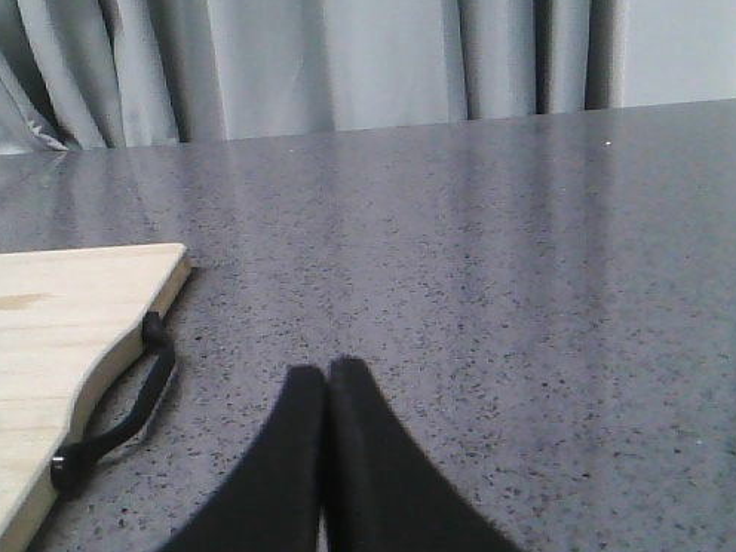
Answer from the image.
Q: Please estimate the fingertips' distance from the black strap handle at pixel x=117, y=419.
A: around 20.7 centimetres
